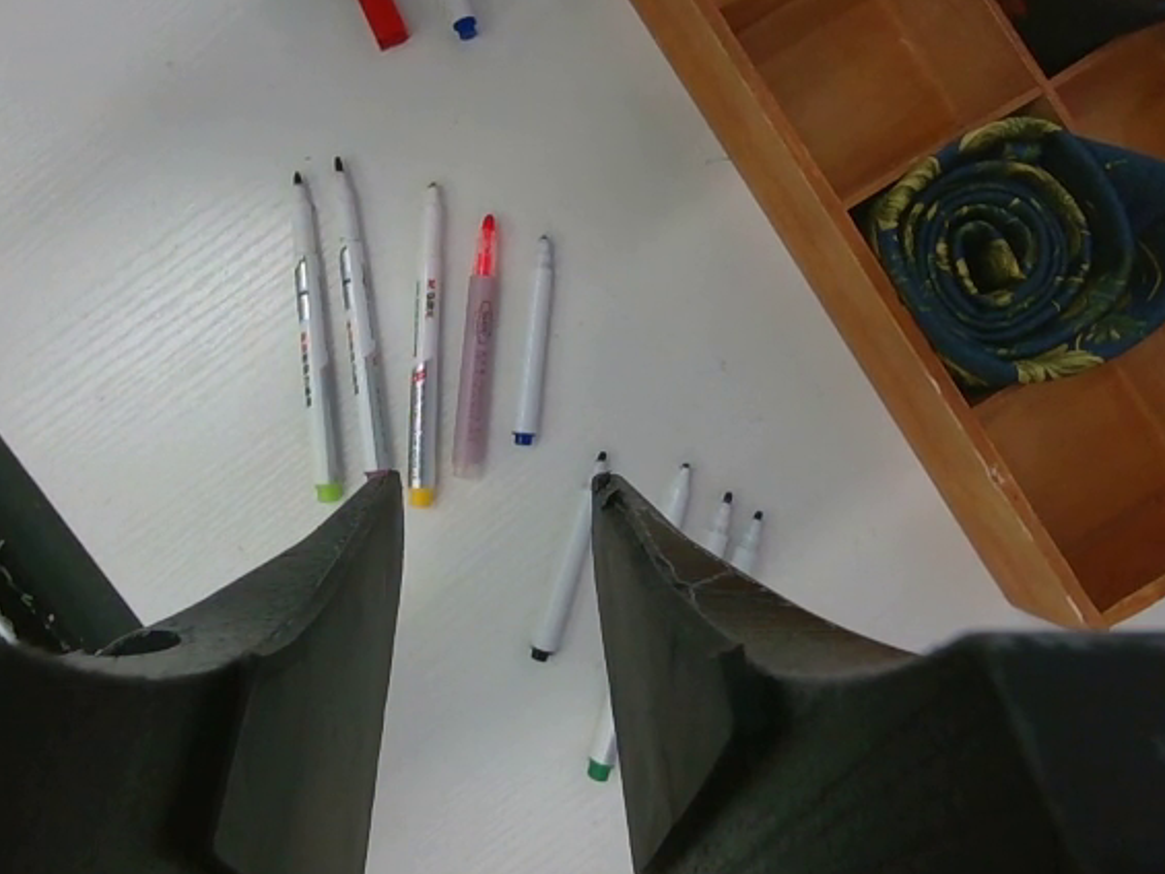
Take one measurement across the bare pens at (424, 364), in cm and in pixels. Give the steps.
Actual span ≈ 12.9 cm
Edges: (422, 508), (428, 186)
Span in the image = √((428 - 422)² + (508 - 186)²) = 322 px
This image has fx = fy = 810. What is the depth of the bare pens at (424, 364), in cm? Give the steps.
Distance = focal length × actual span / span in the image = 810 × 12.9 / 322 = 32.5 cm
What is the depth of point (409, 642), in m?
0.33
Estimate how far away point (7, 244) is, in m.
0.33
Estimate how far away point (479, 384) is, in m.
0.32
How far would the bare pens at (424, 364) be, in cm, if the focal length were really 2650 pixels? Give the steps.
Distance = focal length × actual span / span in the image = 2650 × 12.9 / 322 = 106.2 cm
